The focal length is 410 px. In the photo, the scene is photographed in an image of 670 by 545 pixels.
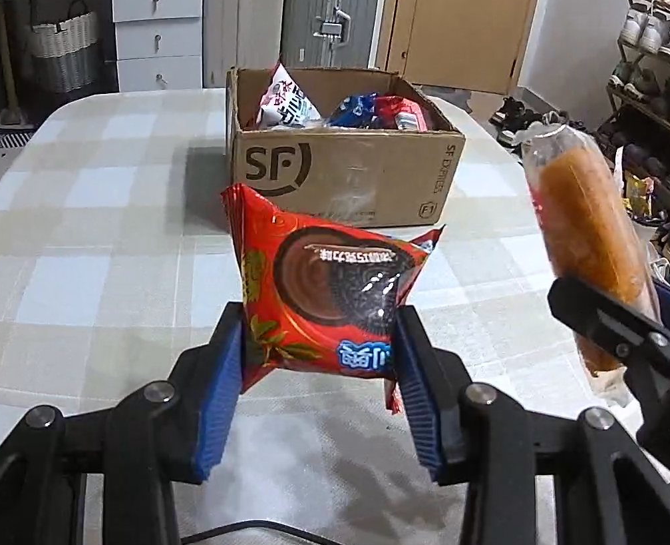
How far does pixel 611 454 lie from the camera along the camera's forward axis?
0.06 meters

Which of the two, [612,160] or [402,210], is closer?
[402,210]

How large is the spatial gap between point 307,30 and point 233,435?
1.94m

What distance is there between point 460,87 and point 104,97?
2855mm

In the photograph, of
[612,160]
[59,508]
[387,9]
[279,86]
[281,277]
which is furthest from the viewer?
[387,9]

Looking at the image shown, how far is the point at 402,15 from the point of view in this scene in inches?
93.48

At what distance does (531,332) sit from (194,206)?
401mm

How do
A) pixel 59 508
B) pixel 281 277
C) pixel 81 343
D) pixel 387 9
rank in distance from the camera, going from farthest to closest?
pixel 387 9, pixel 81 343, pixel 281 277, pixel 59 508

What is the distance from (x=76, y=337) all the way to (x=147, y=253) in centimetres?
12.2

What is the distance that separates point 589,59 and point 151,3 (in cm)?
279.2

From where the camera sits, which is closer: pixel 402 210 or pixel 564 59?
pixel 402 210

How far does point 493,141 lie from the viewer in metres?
0.71

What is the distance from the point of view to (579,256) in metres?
0.17

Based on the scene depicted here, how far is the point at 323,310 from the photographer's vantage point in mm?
120

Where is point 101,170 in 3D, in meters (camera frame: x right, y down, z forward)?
(-0.323, -0.130, 0.486)

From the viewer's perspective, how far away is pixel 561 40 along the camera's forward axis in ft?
7.91

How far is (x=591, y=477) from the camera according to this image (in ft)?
0.19

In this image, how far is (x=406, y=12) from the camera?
2.37 m

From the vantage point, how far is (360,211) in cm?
44.1

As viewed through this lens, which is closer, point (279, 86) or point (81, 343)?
point (81, 343)

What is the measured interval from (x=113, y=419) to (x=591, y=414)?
0.10 meters

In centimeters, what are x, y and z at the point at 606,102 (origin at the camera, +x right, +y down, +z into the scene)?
(183.7, -104.7, 211.7)

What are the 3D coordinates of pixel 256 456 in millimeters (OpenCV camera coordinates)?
(-55, 134, 270)
